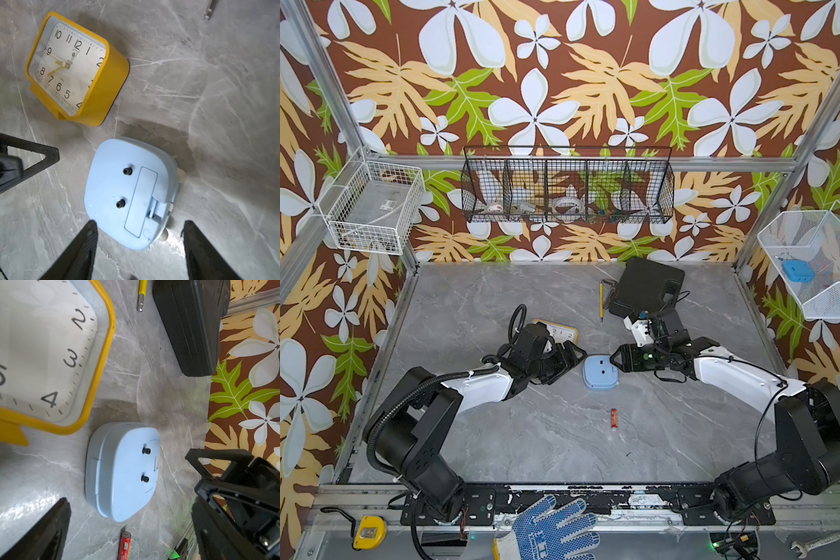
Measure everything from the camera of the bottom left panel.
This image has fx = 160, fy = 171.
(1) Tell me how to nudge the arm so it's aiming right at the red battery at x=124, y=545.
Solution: Left by 0.8 centimetres, down by 15.1 centimetres
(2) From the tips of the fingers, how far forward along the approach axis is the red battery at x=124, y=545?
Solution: 5.4 centimetres
